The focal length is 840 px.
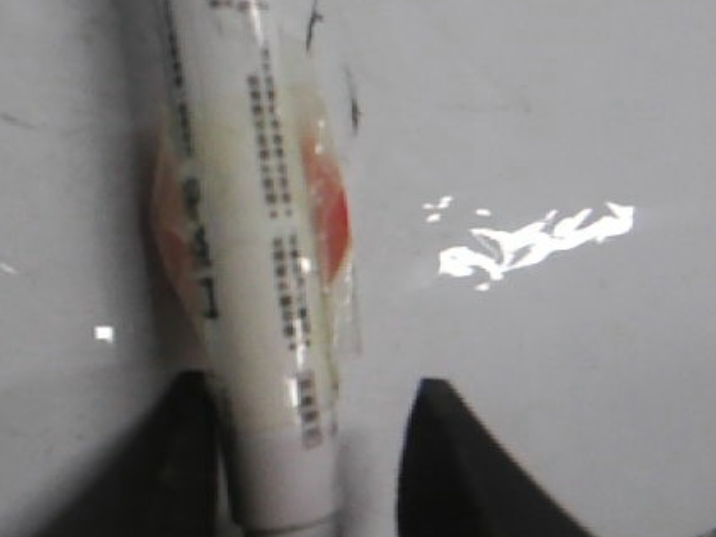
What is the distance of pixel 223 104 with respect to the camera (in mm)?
99

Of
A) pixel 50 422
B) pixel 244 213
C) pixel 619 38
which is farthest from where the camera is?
pixel 619 38

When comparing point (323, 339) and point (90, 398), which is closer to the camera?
point (323, 339)

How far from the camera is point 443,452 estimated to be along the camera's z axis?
0.095 meters

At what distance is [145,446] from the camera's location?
91mm

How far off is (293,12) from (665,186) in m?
0.088

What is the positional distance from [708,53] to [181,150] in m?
0.129

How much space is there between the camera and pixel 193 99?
9.9cm

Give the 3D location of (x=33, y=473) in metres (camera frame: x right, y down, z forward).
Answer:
(-0.047, 0.029, 0.122)

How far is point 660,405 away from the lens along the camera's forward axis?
7.03 inches

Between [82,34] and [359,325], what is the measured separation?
0.065m

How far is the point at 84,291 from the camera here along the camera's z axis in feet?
0.405

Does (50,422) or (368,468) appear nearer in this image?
(50,422)

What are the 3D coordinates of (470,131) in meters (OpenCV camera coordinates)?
(0.021, -0.025, 0.154)

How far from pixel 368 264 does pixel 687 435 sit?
0.084m

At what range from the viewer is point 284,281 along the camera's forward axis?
3.88 inches

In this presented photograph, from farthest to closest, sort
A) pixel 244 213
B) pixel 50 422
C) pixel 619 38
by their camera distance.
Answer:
pixel 619 38 → pixel 50 422 → pixel 244 213

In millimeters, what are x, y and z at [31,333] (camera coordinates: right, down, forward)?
(-47, 9, 120)

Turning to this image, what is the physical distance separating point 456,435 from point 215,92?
49 millimetres

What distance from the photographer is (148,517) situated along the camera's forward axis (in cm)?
7.9

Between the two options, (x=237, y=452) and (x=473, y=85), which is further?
(x=473, y=85)

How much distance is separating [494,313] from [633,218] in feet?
0.126

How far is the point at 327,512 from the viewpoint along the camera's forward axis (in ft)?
0.340
